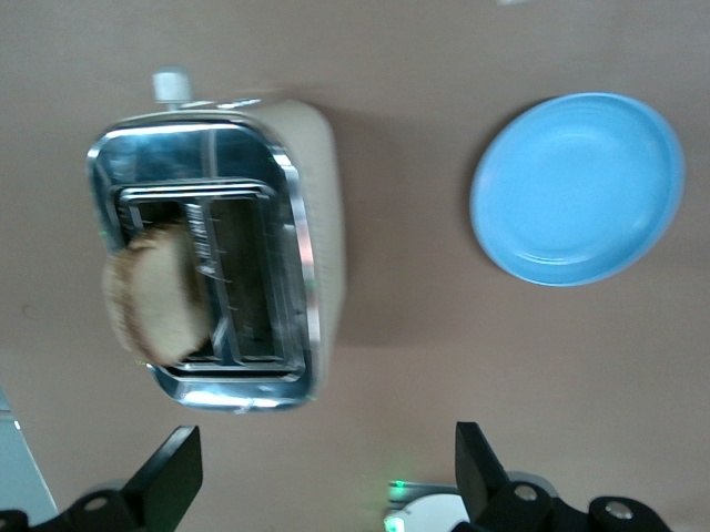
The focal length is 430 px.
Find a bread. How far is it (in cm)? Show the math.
Pixel: (156, 302)
Endpoints: (139, 235), (172, 365)
Apparent size = sqrt((172 - 139)^2 + (365 - 235)^2) = 134 px
Real size: about 10.0 cm
Distance from the camera = focal length * real size / apparent size = 430 * 10.0 / 134 = 32.1 cm
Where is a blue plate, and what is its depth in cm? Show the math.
Pixel: (578, 188)
Endpoints: (473, 189), (681, 189)
Apparent size = 681 - 473 = 208 px
Real size: about 20.2 cm
Distance from the camera = focal length * real size / apparent size = 430 * 20.2 / 208 = 41.8 cm
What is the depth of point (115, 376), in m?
0.603
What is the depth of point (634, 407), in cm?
56.0
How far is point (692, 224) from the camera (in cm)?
45.4
